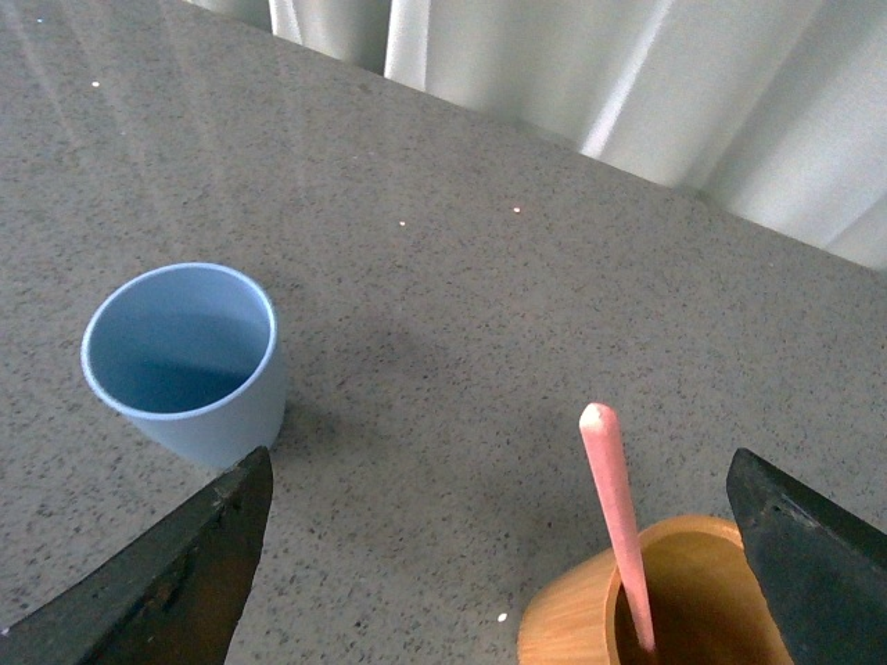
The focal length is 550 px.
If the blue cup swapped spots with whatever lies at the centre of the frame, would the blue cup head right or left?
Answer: Right
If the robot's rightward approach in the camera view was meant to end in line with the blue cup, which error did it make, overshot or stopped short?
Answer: Overshot
